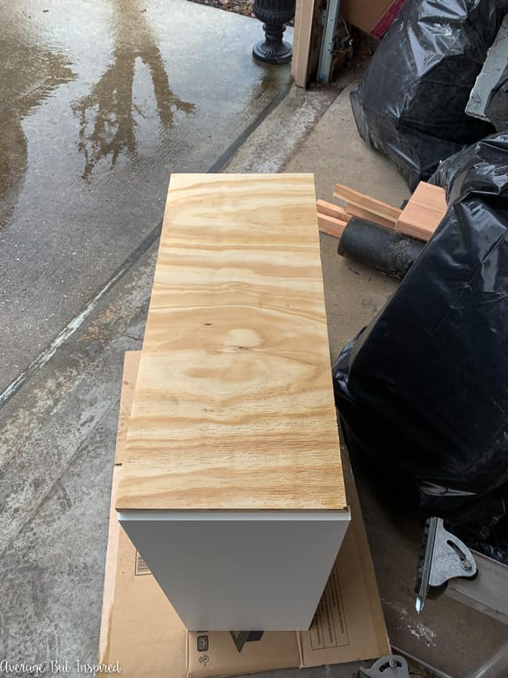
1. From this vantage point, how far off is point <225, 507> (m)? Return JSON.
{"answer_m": 1.037}
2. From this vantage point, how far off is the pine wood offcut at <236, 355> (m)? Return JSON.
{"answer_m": 1.190}
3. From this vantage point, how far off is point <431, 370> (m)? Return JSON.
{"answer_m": 1.468}
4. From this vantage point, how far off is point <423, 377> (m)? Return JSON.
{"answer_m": 1.491}
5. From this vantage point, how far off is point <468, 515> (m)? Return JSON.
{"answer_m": 1.590}
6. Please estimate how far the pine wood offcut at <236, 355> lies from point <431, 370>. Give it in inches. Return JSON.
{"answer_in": 21.2}
